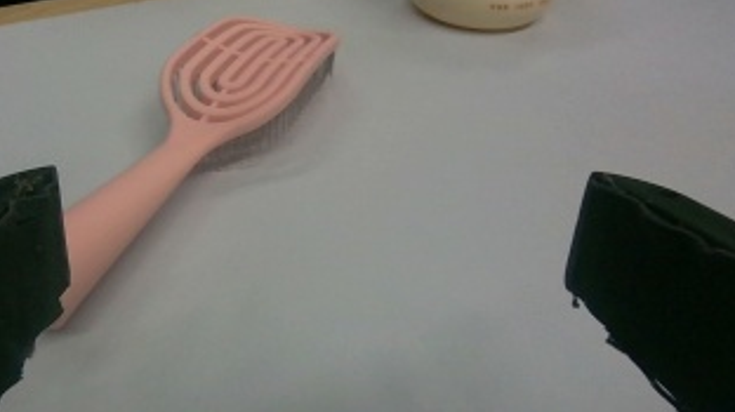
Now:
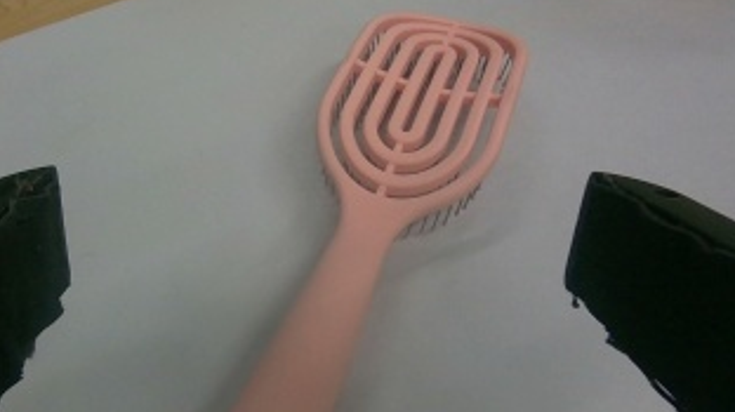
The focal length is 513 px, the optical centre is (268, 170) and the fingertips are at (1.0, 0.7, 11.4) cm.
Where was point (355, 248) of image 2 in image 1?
[171, 152]
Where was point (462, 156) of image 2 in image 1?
[271, 95]
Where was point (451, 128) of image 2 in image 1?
[266, 79]
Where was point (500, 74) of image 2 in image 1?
[314, 50]
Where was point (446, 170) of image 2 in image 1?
[257, 103]
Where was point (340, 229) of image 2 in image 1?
[164, 142]
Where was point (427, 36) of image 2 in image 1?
[266, 32]
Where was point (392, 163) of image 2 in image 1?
[216, 101]
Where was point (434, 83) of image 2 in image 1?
[263, 55]
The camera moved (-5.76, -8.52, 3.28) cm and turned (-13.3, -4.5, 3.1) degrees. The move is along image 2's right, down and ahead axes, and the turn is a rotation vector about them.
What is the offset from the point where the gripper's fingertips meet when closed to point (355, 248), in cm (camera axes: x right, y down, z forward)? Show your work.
Same point in image 1: (171, 152)
Lens distortion: small
Without the rotation = (171, 152) rotated by (13.3, 4.5, -3.1) degrees = (206, 35)
Parallax in y = 35 - 248 = -213 px
Pixels from centre = 35 - 170 = -135 px
Depth = (focal length * move down - pixels from centre * move ahead) / parallax = (513 * (-8.52) - (-135) * 3.28) / (-213) = (-4370.76 - (-442.8)) / (-213) = -3927.96 / (-213) = 18.4 cm
Right of the camera = (x - centre x) * depth / focal length = (355 - 268) * 18.4 / 513 = 3.1 cm
Down from the camera = (y - centre y) * depth / focal length = (248 - 170) * 18.4 / 513 = 2.8 cm
From the fingertips = (right, down, depth) - fingertips = (3.1, 2.8, 18.4) - (1.0, 0.7, 11.4) = (2.1, 2.1, 7.0) cm
Is that point where the fingertips would close? no
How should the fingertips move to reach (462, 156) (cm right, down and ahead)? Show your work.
Same point in image 1: (271, 95)
Lens distortion: small
Without the rotation = (271, 95) rotated by (13.3, 4.5, -3.1) degrees = (305, -35)
Parallax in y = -35 - 156 = -191 px
Pixels from centre = -35 - 170 = -205 px
Depth = (focal length * move down - pixels from centre * move ahead) / parallax = (513 * (-8.52) - (-205) * 3.28) / (-191) = (-4370.76 - (-672.4)) / (-191) = -3698.36 / (-191) = 19.4 cm
Right of the camera = (x - centre x) * depth / focal length = (462 - 268) * 19.4 / 513 = 7.3 cm
Down from the camera = (y - centre y) * depth / focal length = (156 - 170) * 19.4 / 513 = -0.5 cm
From the fingertips = (right, down, depth) - fingertips = (7.3, -0.5, 19.4) - (1.0, 0.7, 11.4) = (6.3, -1.2, 8.0) cm
Is that point where the fingertips would close? no
